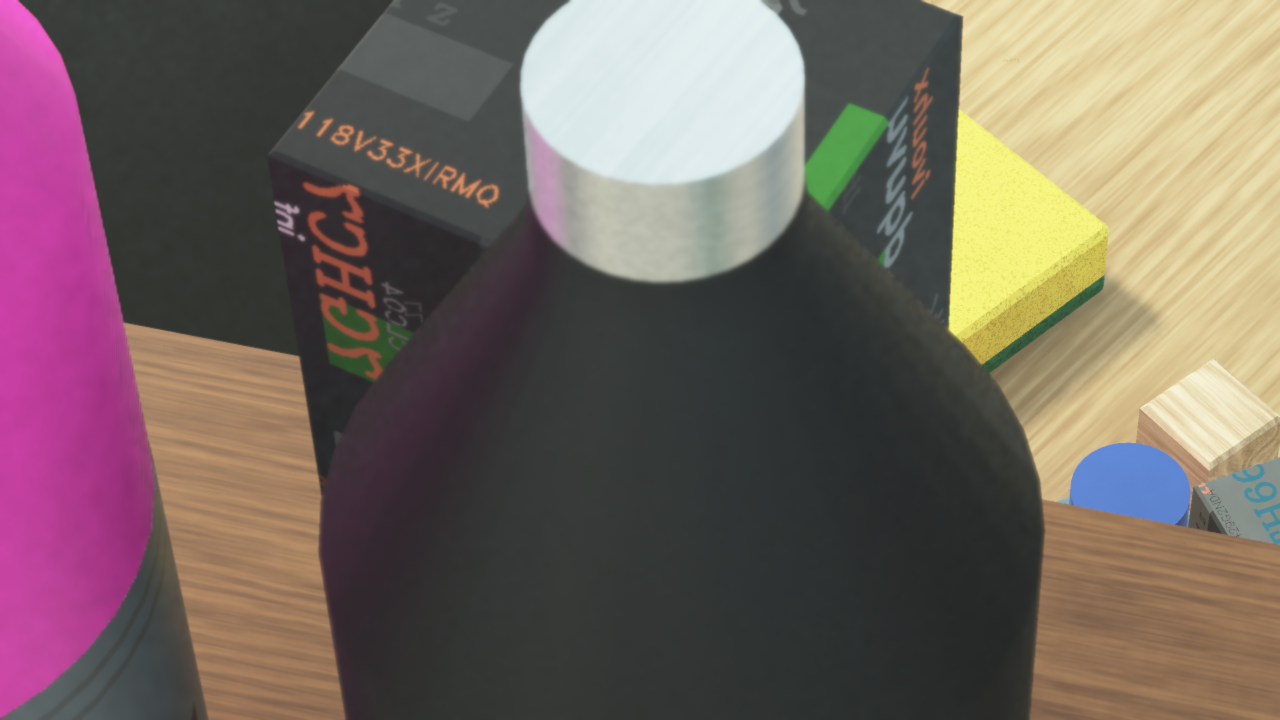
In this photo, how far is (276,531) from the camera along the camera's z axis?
2.530ft

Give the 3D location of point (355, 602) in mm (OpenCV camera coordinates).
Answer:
(-34, 29, 470)

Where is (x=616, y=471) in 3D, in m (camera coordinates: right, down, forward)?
(-0.003, 0.012, 0.438)

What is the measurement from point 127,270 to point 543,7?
3.119 feet

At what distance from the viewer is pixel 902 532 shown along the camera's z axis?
45.2 centimetres

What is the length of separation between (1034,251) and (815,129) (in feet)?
2.087

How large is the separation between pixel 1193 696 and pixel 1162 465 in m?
0.264

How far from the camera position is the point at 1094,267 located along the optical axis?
1.205m

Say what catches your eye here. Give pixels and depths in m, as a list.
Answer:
- cube (1210, 425): 1.149 m

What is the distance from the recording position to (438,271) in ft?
1.850

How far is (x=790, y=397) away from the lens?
43.7 centimetres

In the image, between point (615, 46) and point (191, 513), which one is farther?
point (191, 513)

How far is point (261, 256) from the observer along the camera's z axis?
1.579 meters

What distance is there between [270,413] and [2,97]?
0.283 m

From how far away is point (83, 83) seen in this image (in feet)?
4.688

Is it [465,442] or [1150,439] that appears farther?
[1150,439]

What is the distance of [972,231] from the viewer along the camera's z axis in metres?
1.199
